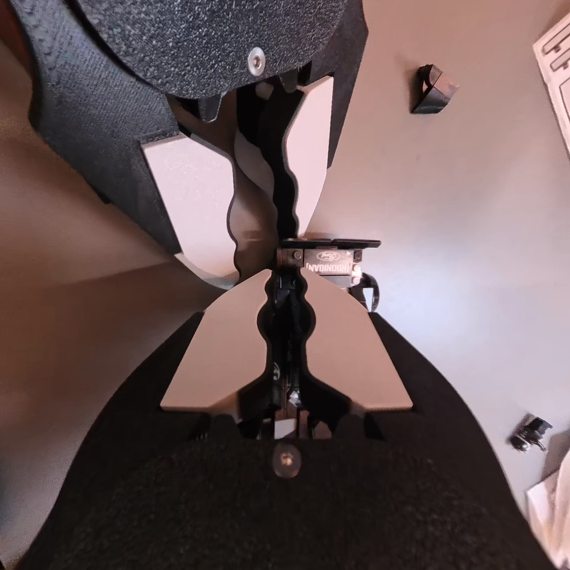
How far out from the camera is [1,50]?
0.119m

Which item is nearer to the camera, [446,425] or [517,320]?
[446,425]

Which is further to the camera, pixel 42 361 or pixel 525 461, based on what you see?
pixel 525 461

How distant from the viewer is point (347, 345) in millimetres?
80

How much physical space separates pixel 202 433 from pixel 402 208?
0.618ft

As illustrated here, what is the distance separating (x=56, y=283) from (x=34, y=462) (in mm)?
123

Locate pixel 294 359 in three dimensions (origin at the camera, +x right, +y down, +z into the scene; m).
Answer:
(0.005, 0.044, 0.144)

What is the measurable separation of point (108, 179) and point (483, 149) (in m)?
0.244

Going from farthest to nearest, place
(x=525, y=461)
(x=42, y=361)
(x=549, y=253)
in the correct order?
1. (x=525, y=461)
2. (x=549, y=253)
3. (x=42, y=361)

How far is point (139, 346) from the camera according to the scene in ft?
0.533

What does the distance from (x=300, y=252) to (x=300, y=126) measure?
0.065 meters

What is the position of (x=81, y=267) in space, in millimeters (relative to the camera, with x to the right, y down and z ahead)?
(-119, -10, 146)

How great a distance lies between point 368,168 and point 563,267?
0.740 feet

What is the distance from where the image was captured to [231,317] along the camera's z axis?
0.305ft

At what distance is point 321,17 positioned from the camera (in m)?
0.070

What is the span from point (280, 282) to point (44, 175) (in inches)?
5.45

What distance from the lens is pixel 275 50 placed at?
68 mm

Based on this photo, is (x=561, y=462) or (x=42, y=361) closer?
(x=42, y=361)

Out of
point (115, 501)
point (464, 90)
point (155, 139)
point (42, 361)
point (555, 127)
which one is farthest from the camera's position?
point (555, 127)

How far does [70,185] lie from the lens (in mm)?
137

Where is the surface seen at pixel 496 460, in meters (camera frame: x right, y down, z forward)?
(0.045, 0.038, 0.052)

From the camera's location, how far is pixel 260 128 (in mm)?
101

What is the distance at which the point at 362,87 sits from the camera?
0.159m
